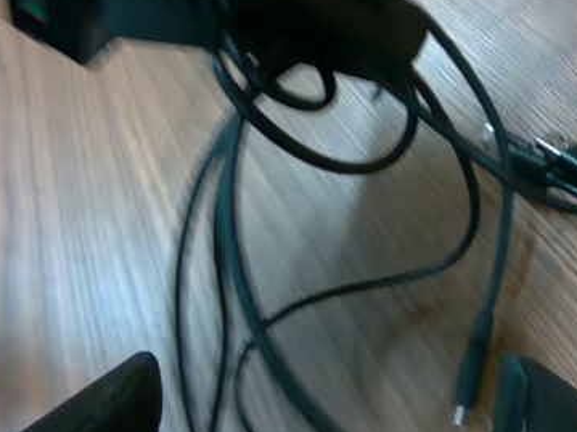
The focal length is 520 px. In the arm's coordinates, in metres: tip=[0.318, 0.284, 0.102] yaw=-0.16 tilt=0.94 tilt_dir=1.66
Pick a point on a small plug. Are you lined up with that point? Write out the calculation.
Small plug: pixel (474, 358)
Going straight down, the gripper lands at: (437, 416)
Error right in the image ≈ 0.016 m
Error up in the image ≈ 0.019 m
Image right, in the arm's axes = (cos(yaw), sin(yaw)) = (cos(-0.16), sin(-0.16)) = (0.987, -0.159)
Image up, in the arm's axes = (-sin(yaw), cos(yaw)) = (0.159, 0.987)
Move = error right * image right + error up * image up = 0.016 * (0.987, -0.159) + 0.019 * (0.159, 0.987) = (0.019, 0.016) m
Target = tip + move = (0.318, 0.284) + (0.019, 0.016) = (0.337, 0.300) m
Length of the move = sqrt(0.019^2 + 0.016^2) = 0.025 m
Lined up (within 0.02 m)? 0.025 >= 0.02, so no
